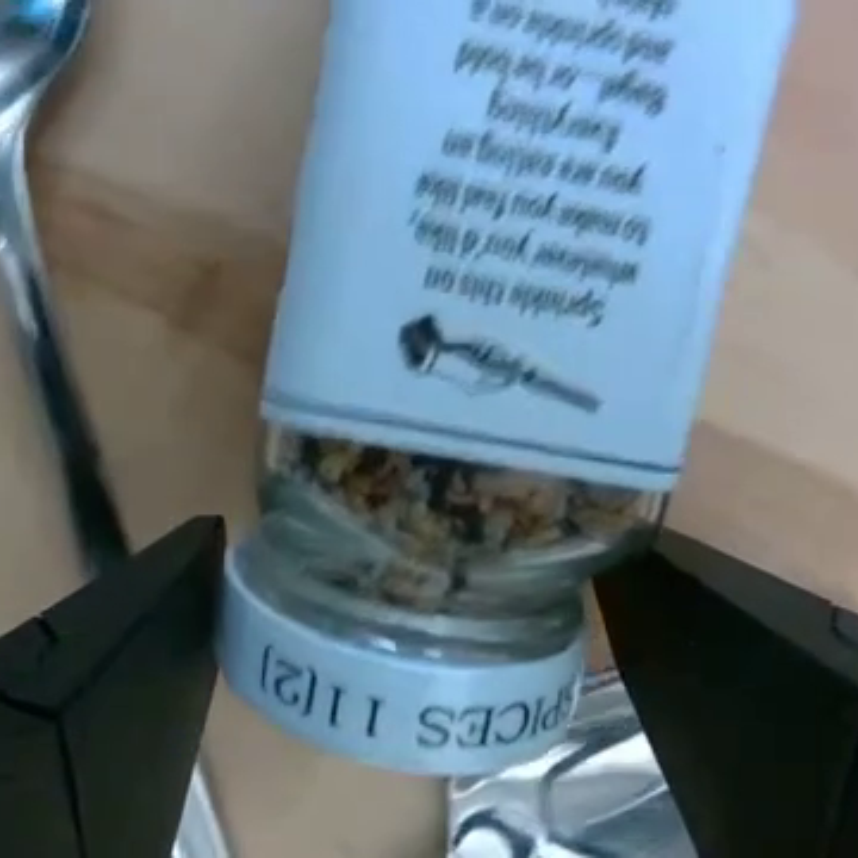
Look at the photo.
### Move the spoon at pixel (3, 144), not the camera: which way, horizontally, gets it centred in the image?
Right

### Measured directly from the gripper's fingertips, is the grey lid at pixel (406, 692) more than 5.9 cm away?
Nope

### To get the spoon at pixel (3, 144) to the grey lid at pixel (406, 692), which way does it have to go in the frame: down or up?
Down

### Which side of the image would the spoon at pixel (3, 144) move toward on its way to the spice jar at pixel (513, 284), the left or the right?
Right

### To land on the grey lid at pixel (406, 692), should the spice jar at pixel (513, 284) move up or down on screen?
Down

